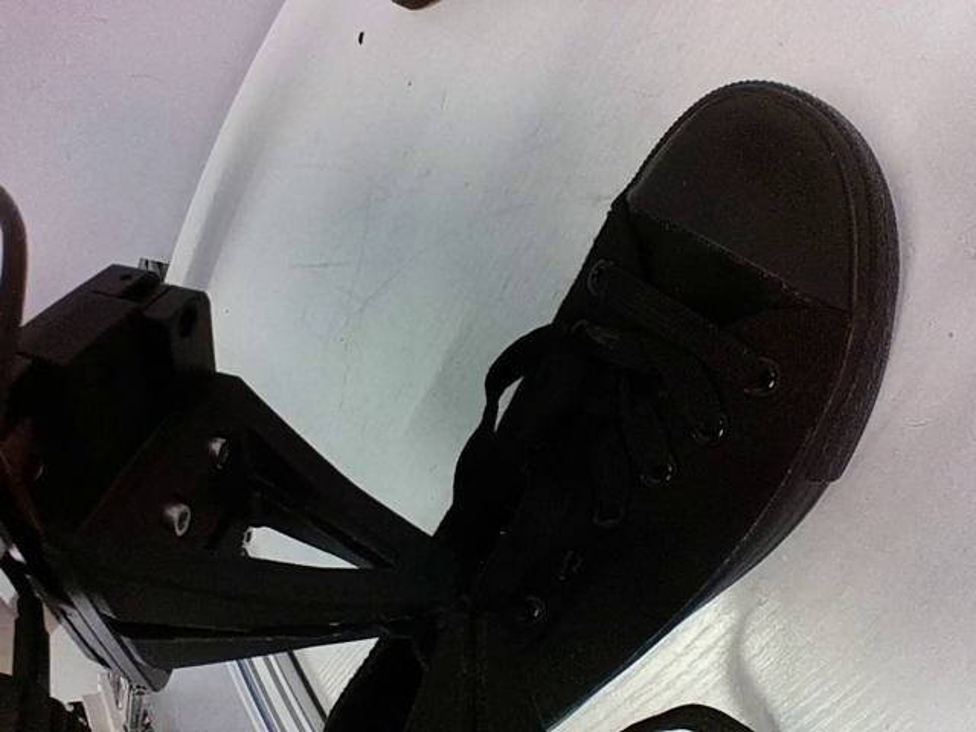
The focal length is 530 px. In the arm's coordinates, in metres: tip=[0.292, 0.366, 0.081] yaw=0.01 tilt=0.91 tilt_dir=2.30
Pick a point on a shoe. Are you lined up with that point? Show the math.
Shoe: pixel (693, 400)
Going straight down, the gripper lands at: (488, 629)
Error right in the image: about 0.029 m
Error up in the image: about 0.046 m
Image right, in the arm's axes = (cos(yaw), sin(yaw)) = (cos(0.01), sin(0.01)) = (1.000, 0.010)
Image up, in the arm's axes = (-sin(yaw), cos(yaw)) = (-0.010, 1.000)
Move = error right * image right + error up * image up = 0.029 * (1.000, 0.010) + 0.046 * (-0.010, 1.000) = (0.029, 0.046) m
Goal = tip + move = (0.292, 0.366) + (0.029, 0.046) = (0.321, 0.412) m
Distance to move = sqrt(0.029^2 + 0.046^2) = 0.054 m
Lined up (within 0.02 m)? 0.054 >= 0.02, so no
